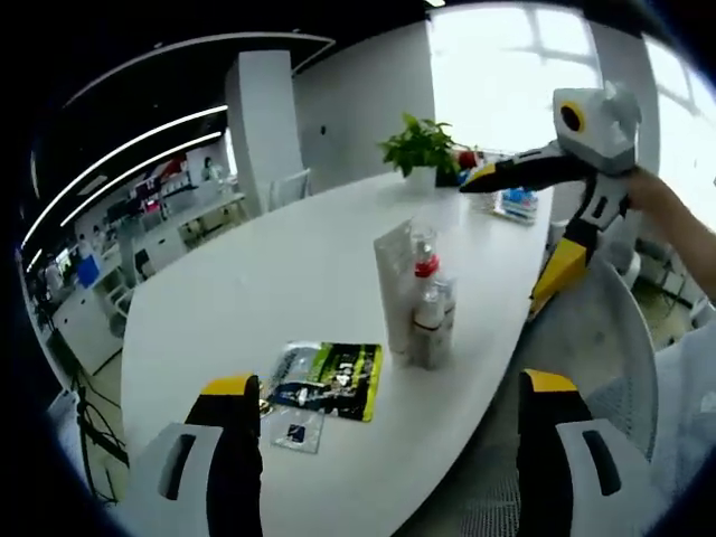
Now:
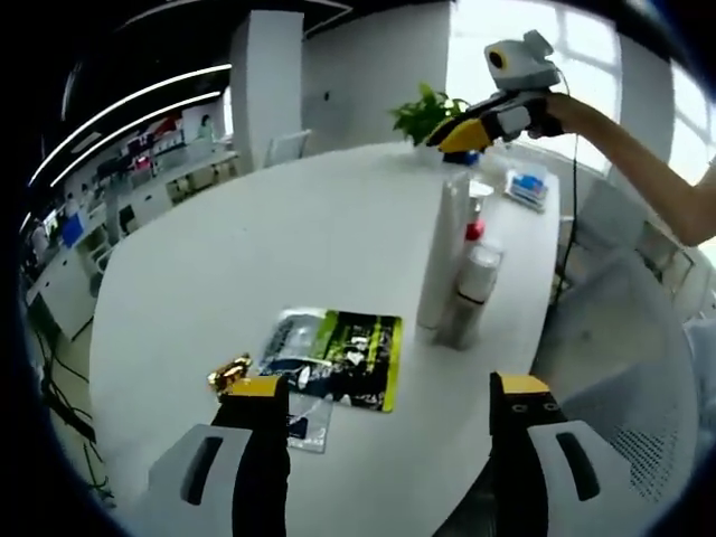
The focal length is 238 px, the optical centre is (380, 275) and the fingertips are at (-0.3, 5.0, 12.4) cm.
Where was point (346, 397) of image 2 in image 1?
[335, 410]
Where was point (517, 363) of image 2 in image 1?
[486, 379]
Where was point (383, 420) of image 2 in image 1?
[364, 428]
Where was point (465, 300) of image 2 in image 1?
[421, 328]
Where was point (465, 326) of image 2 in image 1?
[429, 350]
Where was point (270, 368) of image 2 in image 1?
[276, 390]
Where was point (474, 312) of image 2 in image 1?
[432, 338]
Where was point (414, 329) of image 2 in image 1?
[390, 354]
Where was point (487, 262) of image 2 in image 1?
[432, 296]
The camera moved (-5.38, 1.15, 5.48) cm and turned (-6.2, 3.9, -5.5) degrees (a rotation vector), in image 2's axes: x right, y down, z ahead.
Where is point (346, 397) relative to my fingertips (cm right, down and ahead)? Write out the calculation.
Match in image 1: (335, 410)
Lens distortion: too large to triangulate
Depth ≈ 20.6 cm
Right of the camera ≈ -3.2 cm
Down from the camera ≈ 11.8 cm
Offset = (right, down, depth) − fingertips = (-3.2, 11.8, 20.6) − (-0.3, 5.0, 12.4) = (-2.9, 6.8, 8.2) cm
Between the fingers? no
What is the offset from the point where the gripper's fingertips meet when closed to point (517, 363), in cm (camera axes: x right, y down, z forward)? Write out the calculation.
Match in image 1: (486, 379)
Lens distortion: too large to triangulate
Depth ≈ 23.1 cm
Right of the camera ≈ 16.1 cm
Down from the camera ≈ 10.3 cm
Offset = (right, down, depth) − fingertips = (16.1, 10.3, 23.1) − (-0.3, 5.0, 12.4) = (16.4, 5.3, 10.7) cm
Between the fingers? no
